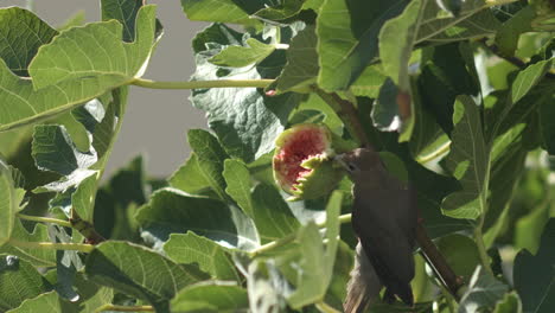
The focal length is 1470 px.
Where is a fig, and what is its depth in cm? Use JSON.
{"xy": [306, 161], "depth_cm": 94.2}
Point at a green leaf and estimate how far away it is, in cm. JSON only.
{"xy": [247, 104], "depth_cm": 100.1}
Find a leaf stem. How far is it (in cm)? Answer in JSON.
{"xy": [202, 83], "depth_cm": 95.2}
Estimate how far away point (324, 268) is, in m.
0.779
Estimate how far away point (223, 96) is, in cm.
100.8
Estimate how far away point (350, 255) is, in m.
1.017
